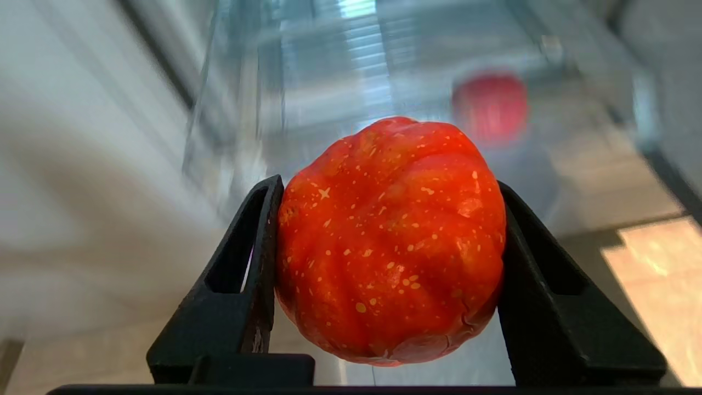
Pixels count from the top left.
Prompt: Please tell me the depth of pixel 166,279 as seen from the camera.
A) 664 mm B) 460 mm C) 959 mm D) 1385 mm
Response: C

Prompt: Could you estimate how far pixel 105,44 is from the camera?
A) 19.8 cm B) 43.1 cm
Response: B

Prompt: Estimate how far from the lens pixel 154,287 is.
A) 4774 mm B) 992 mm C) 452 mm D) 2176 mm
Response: B

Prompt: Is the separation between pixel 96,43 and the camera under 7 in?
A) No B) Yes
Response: A

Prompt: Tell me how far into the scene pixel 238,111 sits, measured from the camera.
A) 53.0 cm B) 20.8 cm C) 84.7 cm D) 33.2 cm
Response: A

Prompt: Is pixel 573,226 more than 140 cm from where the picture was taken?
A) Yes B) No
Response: B

